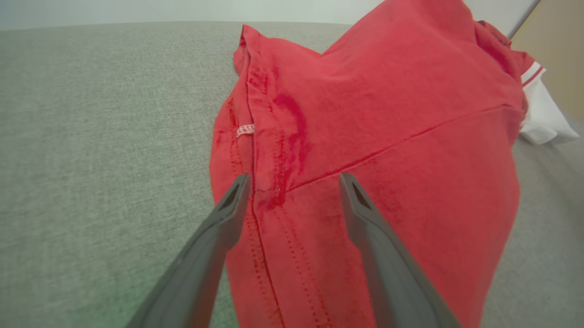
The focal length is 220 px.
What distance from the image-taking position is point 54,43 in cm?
16.8

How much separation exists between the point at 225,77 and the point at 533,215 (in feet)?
0.901

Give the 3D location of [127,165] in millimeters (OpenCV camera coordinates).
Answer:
(-86, -4, 111)

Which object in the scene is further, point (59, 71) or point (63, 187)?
point (59, 71)

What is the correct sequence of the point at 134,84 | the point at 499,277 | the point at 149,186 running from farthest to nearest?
the point at 134,84
the point at 499,277
the point at 149,186

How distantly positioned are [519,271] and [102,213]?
239 mm

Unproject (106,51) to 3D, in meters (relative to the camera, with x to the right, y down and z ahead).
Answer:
(-0.153, -0.101, 0.172)

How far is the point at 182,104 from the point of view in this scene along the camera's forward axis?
0.147m

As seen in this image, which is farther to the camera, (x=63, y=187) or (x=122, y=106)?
(x=122, y=106)

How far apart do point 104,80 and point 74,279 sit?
0.437ft

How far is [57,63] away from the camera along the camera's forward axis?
0.150 m

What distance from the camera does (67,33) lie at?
18.4cm

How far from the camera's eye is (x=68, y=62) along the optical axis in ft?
0.503

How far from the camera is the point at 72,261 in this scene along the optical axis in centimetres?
8.3

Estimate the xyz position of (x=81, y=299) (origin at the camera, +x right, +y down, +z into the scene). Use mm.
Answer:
(-79, 48, 77)

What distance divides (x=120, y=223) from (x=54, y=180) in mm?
41

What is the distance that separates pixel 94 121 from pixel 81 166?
0.033 metres

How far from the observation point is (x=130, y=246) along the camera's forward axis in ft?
0.299

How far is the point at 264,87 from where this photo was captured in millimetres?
163

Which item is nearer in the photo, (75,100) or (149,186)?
(149,186)

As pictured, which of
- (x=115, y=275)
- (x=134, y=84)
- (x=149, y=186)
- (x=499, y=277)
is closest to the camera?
(x=115, y=275)

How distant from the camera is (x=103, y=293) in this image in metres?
0.080

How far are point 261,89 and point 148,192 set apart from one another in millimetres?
101
